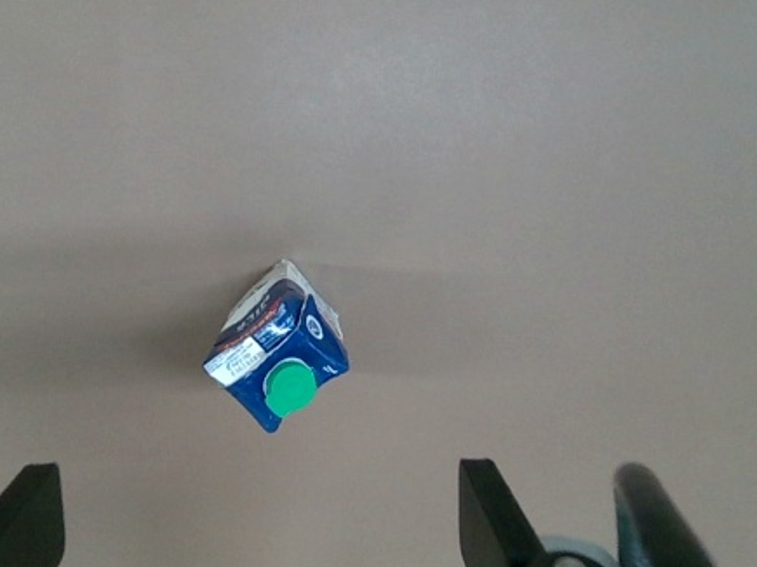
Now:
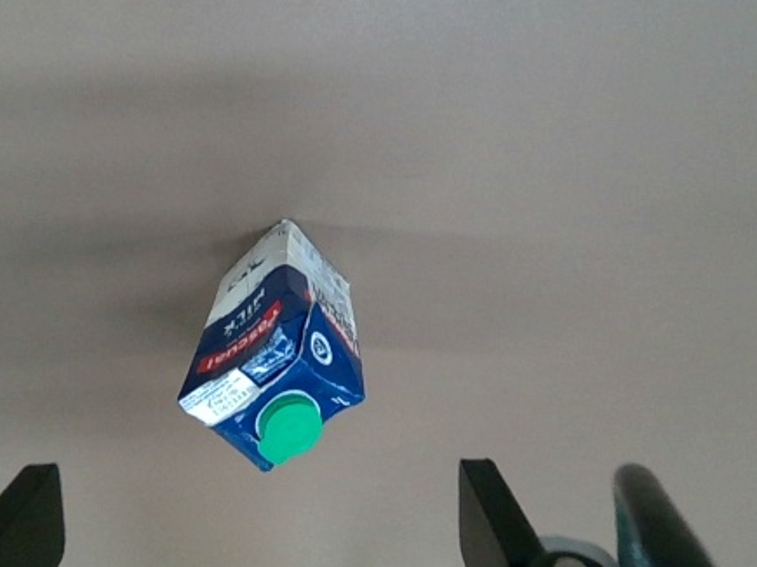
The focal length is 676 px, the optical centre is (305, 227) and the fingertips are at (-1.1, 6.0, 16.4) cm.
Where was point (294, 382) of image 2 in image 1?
[294, 350]
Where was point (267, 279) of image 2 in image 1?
[270, 290]
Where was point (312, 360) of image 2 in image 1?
[307, 333]
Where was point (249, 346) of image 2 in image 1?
[258, 326]
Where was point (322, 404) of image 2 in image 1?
[316, 371]
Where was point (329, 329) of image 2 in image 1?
[321, 317]
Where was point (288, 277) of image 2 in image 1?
[288, 284]
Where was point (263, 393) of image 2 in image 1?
[270, 357]
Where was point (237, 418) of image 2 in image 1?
[249, 379]
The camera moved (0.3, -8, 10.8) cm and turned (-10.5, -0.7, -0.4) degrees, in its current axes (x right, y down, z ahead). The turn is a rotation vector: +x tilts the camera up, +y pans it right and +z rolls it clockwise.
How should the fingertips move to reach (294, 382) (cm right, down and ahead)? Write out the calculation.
Match in image 1: (294, 350)
Lens distortion: small
Corrected for the turn = (294, 350) rotated by (10.5, 0.7, 0.4) degrees = (302, 225)
Parallax in y = 225 - 382 = -157 px
Pixels from centre = 225 - 227 = -2 px
Depth = (focal length * move down - pixels from centre * move ahead) / parallax = (676 * (-8) - (-2) * 10.8) / (-157) = (-5408 - (-21.6)) / (-157) = -5386.4 / (-157) = 34.3 cm
Right of the camera = (x - centre x) * depth / focal length = (294 - 305) * 34.3 / 676 = -0.6 cm
Down from the camera = (y - centre y) * depth / focal length = (382 - 227) * 34.3 / 676 = 7.9 cm
Offset = (right, down, depth) - fingertips = (-0.6, 7.9, 34.3) - (-1.1, 6.0, 16.4) = (0.5, 1.9, 17.9) cm
Is that point where the fingertips would close? no
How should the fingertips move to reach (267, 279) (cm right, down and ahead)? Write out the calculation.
Match in image 1: (270, 290)
Lens distortion: small
Corrected for the turn = (270, 290) rotated by (10.5, 0.7, 0.4) degrees = (278, 166)
Parallax in y = 166 - 279 = -113 px
Pixels from centre = 166 - 227 = -61 px
Depth = (focal length * move down - pixels from centre * move ahead) / parallax = (676 * (-8) - (-61) * 10.8) / (-113) = (-5408 - (-658.8)) / (-113) = -4749.2 / (-113) = 42.0 cm
Right of the camera = (x - centre x) * depth / focal length = (267 - 305) * 42.0 / 676 = -2.4 cm
Down from the camera = (y - centre y) * depth / focal length = (279 - 227) * 42.0 / 676 = 3.2 cm
Offset = (right, down, depth) - fingertips = (-2.4, 3.2, 42.0) - (-1.1, 6.0, 16.4) = (-1.3, -2.8, 25.6) cm
Is that point where the fingertips would close? no
